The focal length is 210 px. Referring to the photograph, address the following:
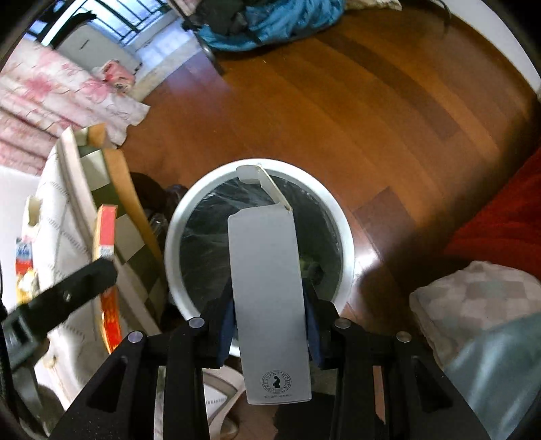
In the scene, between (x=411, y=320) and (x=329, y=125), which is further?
(x=329, y=125)

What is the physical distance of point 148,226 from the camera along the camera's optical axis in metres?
0.408

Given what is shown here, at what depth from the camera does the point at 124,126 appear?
0.791 meters

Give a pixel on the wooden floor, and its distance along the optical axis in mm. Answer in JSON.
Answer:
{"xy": [372, 118], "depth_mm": 467}

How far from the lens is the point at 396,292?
1.355 ft

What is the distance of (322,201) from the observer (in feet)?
0.723

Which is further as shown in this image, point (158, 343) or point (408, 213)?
point (408, 213)

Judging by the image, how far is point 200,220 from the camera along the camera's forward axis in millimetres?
306

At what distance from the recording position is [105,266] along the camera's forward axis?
92 mm

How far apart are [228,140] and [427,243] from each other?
2.071ft

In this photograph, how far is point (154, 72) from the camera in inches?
33.85

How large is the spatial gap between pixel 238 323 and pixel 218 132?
2.136 ft

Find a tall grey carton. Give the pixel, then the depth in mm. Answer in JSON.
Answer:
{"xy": [266, 270], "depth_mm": 96}

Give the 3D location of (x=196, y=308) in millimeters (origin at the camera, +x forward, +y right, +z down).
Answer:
(276, -106, 113)

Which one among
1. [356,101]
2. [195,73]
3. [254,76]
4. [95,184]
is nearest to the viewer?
[95,184]

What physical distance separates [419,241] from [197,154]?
693 mm

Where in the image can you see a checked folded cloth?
(480, 298)

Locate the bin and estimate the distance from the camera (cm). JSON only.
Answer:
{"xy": [203, 189], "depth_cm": 27.1}

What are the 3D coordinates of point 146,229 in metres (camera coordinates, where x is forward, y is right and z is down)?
(0.398, -0.267, -0.001)

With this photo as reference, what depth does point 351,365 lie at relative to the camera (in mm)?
54

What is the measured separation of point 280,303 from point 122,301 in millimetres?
268
